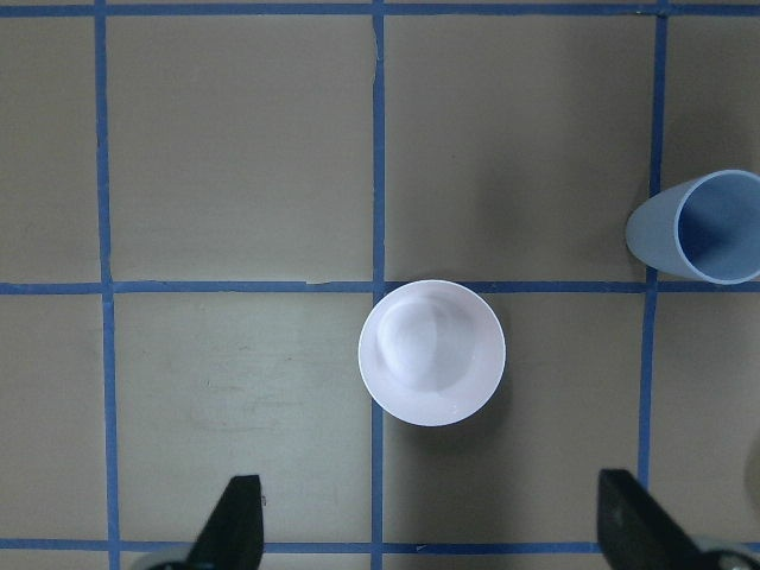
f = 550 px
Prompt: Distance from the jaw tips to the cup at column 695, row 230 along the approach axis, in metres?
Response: 0.316 m

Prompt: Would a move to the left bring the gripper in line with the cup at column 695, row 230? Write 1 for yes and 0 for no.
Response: 0

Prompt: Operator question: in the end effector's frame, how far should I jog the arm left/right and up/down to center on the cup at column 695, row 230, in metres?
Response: right by 0.249 m, up by 0.070 m

